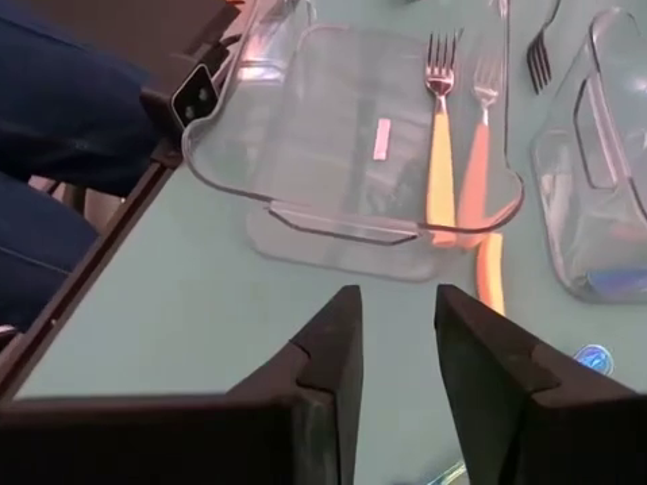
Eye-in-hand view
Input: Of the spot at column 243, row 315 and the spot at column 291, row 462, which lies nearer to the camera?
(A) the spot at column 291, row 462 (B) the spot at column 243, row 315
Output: A
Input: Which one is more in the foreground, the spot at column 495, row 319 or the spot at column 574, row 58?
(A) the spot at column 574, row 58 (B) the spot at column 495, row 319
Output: B
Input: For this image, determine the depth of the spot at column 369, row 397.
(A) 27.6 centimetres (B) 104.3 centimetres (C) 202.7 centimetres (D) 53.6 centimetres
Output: A
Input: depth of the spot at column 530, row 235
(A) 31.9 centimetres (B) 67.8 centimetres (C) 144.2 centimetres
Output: A
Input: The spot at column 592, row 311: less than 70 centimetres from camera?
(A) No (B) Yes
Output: B
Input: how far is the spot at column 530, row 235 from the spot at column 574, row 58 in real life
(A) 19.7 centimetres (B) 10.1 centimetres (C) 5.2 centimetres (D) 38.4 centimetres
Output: A
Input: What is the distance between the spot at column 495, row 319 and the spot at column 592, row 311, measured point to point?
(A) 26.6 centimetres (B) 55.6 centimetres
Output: A
